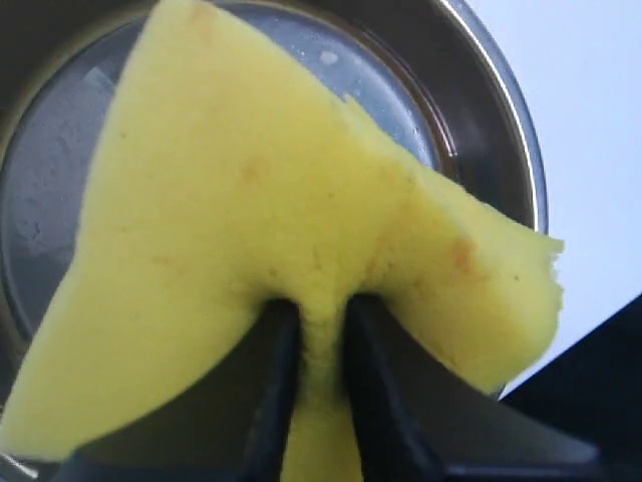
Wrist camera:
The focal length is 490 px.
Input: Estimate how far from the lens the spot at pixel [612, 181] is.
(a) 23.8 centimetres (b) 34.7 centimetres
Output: a
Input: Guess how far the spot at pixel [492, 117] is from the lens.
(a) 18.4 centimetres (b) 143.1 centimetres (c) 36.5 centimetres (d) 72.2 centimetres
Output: a
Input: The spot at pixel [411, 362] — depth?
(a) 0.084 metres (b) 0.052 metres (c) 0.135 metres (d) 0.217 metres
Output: a
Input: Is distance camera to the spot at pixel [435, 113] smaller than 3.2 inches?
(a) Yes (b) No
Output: b
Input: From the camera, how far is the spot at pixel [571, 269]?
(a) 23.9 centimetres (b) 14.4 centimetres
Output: a
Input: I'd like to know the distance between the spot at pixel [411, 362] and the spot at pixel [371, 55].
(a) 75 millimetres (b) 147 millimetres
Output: b
